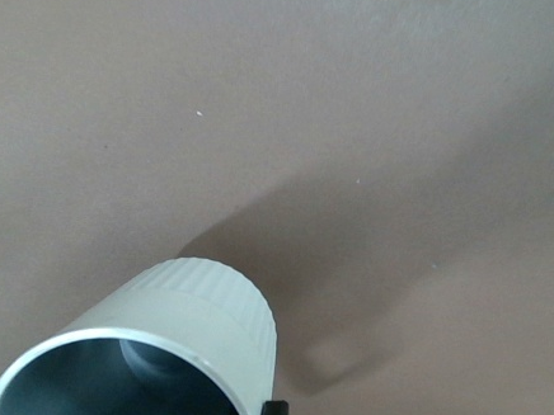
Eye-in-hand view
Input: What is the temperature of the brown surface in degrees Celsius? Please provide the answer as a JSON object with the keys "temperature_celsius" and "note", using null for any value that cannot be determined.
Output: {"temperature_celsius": null, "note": "The temperature of the surface cannot be determined from a photograph."}
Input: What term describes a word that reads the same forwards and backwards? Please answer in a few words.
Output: A palindrome
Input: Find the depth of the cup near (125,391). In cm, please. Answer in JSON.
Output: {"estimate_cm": 20.2}
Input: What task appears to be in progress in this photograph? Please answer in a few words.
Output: Possibly approaching or handling a cup-like item
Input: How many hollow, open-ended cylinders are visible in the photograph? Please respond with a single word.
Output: One
